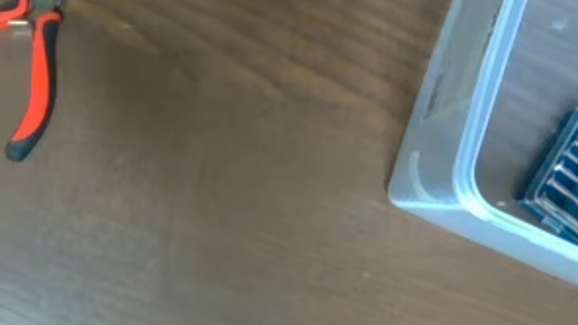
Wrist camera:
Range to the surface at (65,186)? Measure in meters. Approximately 0.327 m
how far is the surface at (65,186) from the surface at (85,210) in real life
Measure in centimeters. Approximately 1.7 cm
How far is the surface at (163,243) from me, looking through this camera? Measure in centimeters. Approximately 33.9 cm
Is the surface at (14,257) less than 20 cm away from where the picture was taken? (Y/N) N
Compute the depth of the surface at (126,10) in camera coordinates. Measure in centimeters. Approximately 34.9 cm
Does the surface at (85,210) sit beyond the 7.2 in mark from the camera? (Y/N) Y
